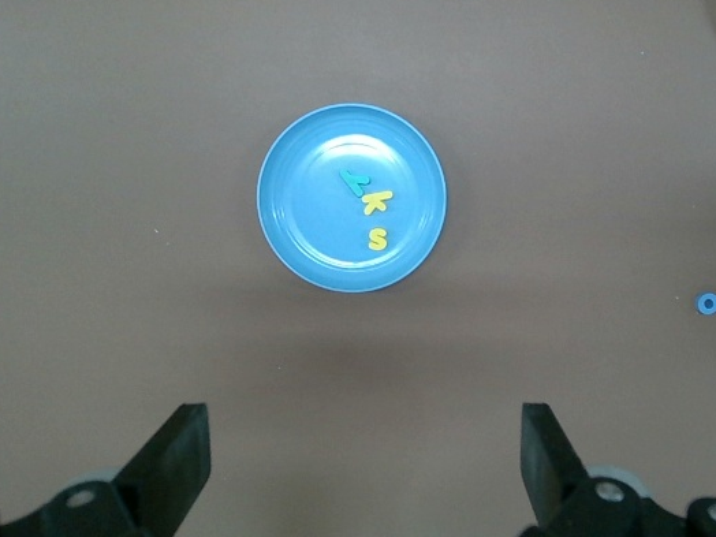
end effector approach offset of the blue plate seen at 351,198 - 41.1 centimetres
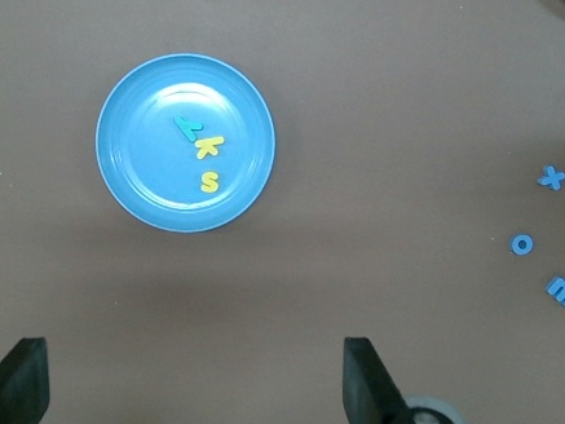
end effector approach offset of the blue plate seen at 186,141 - 41.1 centimetres
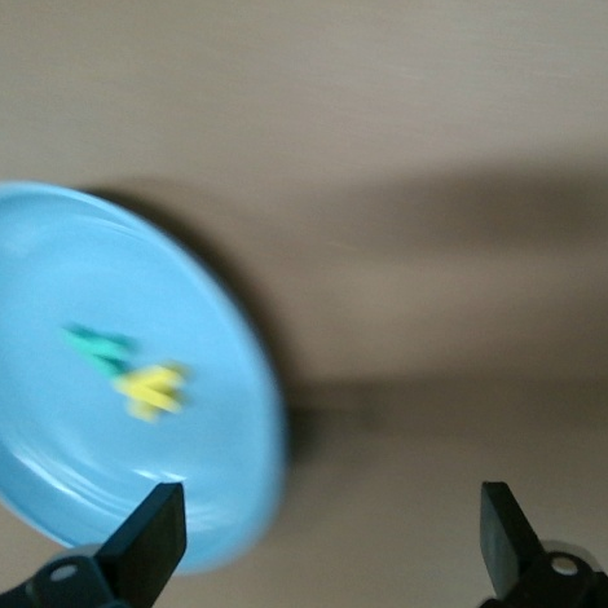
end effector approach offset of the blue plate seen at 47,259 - 7.3 centimetres
